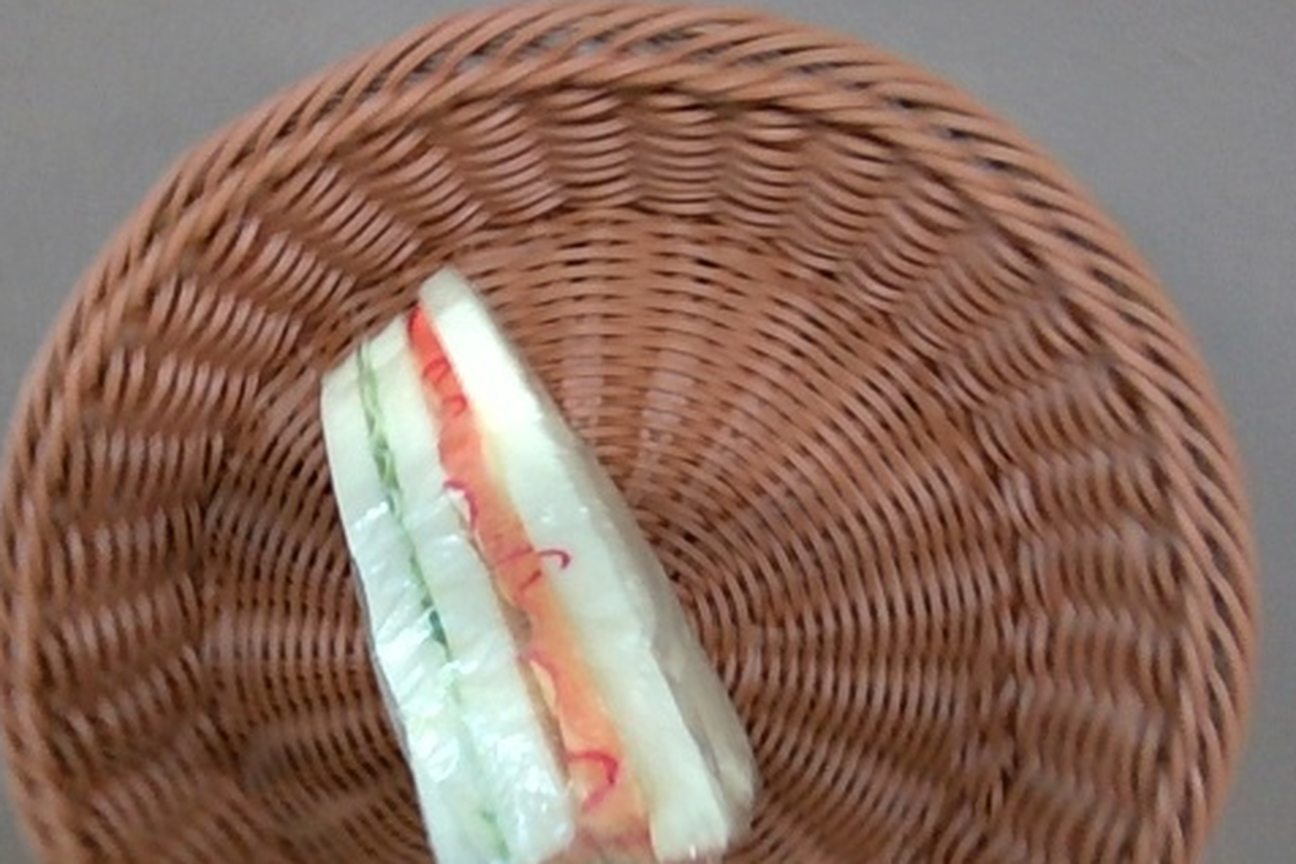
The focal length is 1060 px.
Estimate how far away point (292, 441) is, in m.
0.276
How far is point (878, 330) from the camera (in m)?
0.268
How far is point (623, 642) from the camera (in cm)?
19.0
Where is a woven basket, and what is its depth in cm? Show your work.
Pixel: (892, 398)
Edge pixels: (31, 832), (1191, 346)
Span in pixels = √((1191 - 31)² + (832 - 346)²) = 1258 px
Real span ≈ 28.9 cm
Distance = focal length · real span / span in pixels = 1060 · 28.9 / 1258 = 24.4 cm
